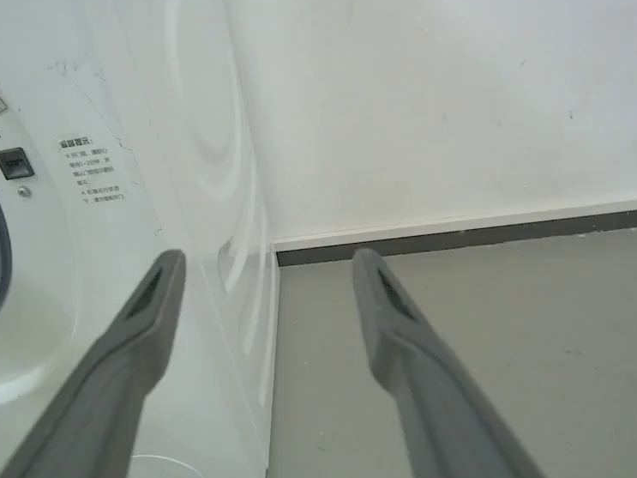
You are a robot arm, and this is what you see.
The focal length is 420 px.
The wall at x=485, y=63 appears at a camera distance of 29.2 inches.
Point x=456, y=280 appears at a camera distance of 33.7 inches.
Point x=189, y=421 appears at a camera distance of 16.2 inches.
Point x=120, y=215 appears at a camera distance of 11.1 inches.
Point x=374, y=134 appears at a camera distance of 31.2 inches.
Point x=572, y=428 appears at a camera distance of 23.2 inches.
